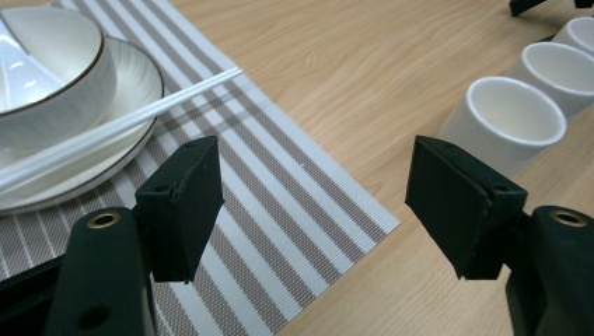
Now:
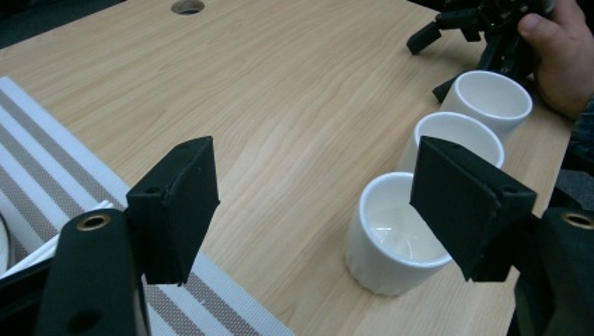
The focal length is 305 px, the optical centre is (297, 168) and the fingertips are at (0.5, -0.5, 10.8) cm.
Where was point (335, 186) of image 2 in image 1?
[424, 107]
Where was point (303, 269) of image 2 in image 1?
[390, 160]
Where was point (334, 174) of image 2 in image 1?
[424, 97]
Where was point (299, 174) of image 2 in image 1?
[392, 91]
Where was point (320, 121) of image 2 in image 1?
[414, 55]
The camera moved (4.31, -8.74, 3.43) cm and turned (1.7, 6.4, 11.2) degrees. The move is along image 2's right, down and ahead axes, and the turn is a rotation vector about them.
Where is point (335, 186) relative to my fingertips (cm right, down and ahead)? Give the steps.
Match in image 1: (424, 107)
Lens distortion: small
Without the rotation = (424, 107) rotated by (-1.7, -6.4, -11.2) degrees = (373, 99)
Disparity in y = 99 - 186 = -87 px
Pixels from centre = 99 - 168 = -69 px
Depth = (focal length * move down - pixels from centre * move ahead) / disparity = (305 * (-8.74) - (-69) * 3.43) / (-87) = (-2665.7 - (-236.67)) / (-87) = -2429.03 / (-87) = 27.9 cm
Right of the camera = (x - centre x) * depth / focal length = (335 - 297) * 27.9 / 305 = 3.5 cm
Down from the camera = (y - centre y) * depth / focal length = (186 - 168) * 27.9 / 305 = 1.6 cm
From the fingertips = (right, down, depth) - fingertips = (3.5, 1.6, 27.9) - (0.5, -0.5, 10.8) = (3.0, 2.1, 17.1) cm
Between the fingers? no
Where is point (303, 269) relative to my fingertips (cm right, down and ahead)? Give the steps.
Match in image 1: (390, 160)
Lens distortion: small
Without the rotation = (390, 160) rotated by (-1.7, -6.4, -11.2) degrees = (352, 155)
Disparity in y = 155 - 269 = -114 px
Pixels from centre = 155 - 168 = -13 px
Depth = (focal length * move down - pixels from centre * move ahead) / disparity = (305 * (-8.74) - (-13) * 3.43) / (-114) = (-2665.7 - (-44.59)) / (-114) = -2621.11 / (-114) = 23.0 cm
Right of the camera = (x - centre x) * depth / focal length = (303 - 297) * 23.0 / 305 = 0.5 cm
Down from the camera = (y - centre y) * depth / focal length = (269 - 168) * 23.0 / 305 = 7.6 cm
From the fingertips = (right, down, depth) - fingertips = (0.5, 7.6, 23.0) - (0.5, -0.5, 10.8) = (0.0, 8.1, 12.2) cm
Between the fingers? no
